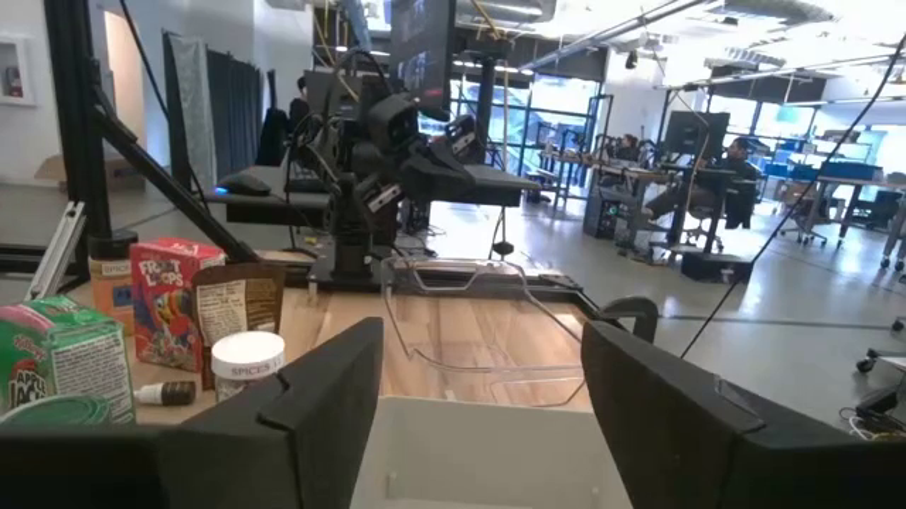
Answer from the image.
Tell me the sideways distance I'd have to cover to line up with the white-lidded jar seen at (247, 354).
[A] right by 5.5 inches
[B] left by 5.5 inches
[B] left by 5.5 inches
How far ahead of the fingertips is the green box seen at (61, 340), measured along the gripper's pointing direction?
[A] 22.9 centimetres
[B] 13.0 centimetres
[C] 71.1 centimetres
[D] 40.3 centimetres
[B] 13.0 centimetres
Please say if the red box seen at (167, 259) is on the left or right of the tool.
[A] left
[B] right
[A] left
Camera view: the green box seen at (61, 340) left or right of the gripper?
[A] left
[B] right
[A] left
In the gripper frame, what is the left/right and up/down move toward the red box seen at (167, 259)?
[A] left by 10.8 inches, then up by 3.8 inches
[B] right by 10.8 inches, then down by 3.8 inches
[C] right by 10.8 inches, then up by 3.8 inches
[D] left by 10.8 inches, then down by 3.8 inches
[D] left by 10.8 inches, then down by 3.8 inches
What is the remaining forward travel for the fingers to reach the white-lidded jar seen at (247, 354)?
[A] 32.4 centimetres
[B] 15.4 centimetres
[B] 15.4 centimetres
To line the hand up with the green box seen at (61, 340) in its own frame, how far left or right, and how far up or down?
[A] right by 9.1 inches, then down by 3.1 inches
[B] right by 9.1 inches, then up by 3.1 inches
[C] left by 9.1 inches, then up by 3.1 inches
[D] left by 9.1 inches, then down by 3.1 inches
[D] left by 9.1 inches, then down by 3.1 inches
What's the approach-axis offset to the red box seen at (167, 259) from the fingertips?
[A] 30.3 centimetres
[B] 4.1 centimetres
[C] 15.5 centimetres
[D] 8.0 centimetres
[A] 30.3 centimetres
